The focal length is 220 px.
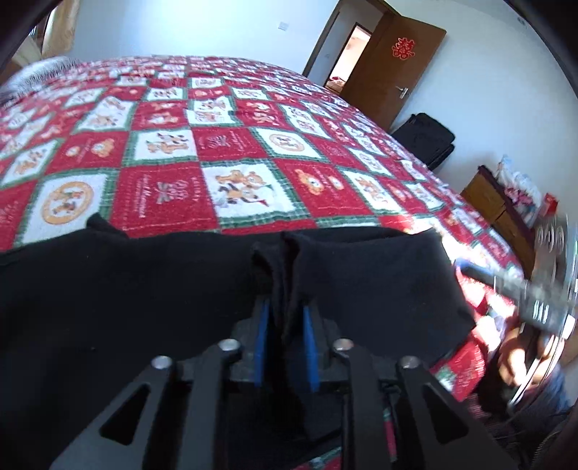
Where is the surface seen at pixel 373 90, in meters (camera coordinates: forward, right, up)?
(2.019, 1.110, 1.888)

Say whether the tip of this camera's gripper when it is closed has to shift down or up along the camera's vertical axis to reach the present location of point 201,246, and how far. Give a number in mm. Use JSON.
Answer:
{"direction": "up", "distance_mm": 35}

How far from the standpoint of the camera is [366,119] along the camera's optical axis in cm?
77.1

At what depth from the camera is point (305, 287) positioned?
0.399ft

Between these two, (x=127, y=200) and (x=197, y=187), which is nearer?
(x=127, y=200)

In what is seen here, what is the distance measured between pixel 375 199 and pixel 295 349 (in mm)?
244

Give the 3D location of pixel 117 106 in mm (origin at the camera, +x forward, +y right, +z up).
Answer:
(234, -274, 234)

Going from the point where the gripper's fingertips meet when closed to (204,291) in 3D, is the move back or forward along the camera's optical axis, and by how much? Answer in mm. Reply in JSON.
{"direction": "back", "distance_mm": 25}

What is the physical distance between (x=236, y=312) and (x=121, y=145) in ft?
0.748

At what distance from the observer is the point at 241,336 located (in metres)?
0.079

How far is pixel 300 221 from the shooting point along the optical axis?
195 millimetres

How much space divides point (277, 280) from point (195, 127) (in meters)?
0.257

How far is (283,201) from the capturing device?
0.205 m

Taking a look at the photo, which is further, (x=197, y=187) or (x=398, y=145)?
(x=398, y=145)

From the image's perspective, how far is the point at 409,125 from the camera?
5.911 ft

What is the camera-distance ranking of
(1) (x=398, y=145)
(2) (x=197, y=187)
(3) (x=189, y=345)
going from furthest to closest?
(1) (x=398, y=145)
(2) (x=197, y=187)
(3) (x=189, y=345)

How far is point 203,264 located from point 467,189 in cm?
175.2

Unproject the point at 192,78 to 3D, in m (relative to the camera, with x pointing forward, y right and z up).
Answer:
(0.417, -0.233, 0.438)

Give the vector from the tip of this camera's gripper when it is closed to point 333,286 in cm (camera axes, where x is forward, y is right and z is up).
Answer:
(0.7, 3.3, 0.9)

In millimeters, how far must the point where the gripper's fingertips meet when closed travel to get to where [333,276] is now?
39

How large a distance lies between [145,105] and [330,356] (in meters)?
0.419

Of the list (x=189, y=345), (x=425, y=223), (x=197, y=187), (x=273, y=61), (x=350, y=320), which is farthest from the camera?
(x=273, y=61)

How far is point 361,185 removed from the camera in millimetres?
287

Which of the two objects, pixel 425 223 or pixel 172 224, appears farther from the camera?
pixel 425 223

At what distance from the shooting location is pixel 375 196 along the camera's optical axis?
0.936 feet

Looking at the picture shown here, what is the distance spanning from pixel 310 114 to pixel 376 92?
2.428 metres

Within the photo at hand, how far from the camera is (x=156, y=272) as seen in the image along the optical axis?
10.0cm
